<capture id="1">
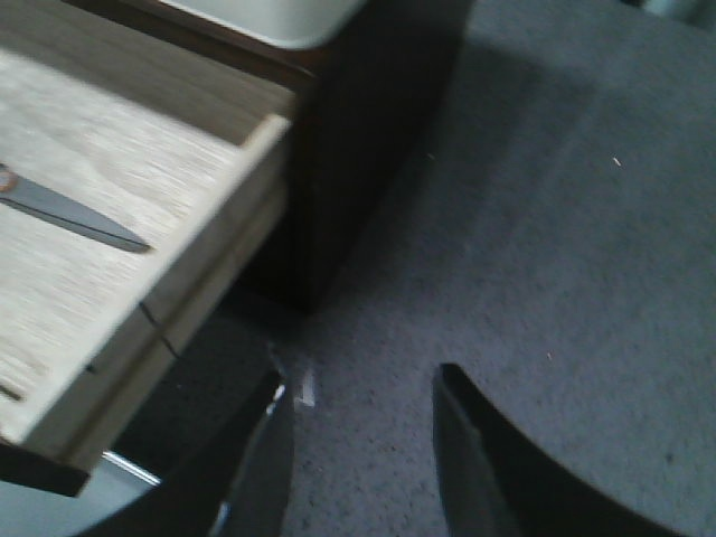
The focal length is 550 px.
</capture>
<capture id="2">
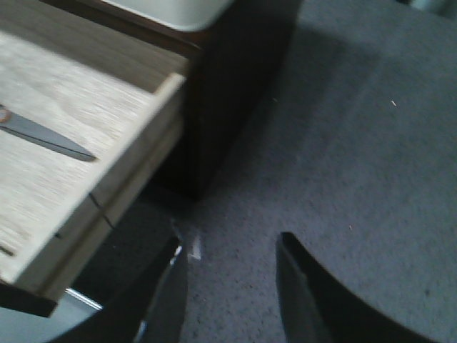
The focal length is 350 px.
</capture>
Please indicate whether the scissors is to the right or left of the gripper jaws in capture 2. left
